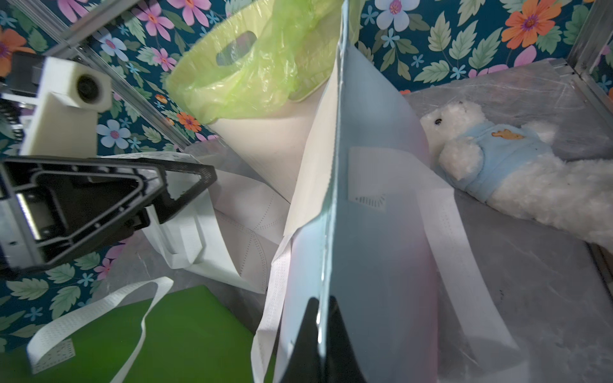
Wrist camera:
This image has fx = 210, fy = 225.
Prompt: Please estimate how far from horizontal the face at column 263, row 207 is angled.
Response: Approximately 86°

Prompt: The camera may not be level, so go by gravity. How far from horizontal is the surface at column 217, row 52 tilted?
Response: Approximately 84°

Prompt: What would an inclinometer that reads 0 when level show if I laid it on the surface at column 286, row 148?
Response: Approximately 82°

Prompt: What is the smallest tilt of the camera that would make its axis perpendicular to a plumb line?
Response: Approximately 47°

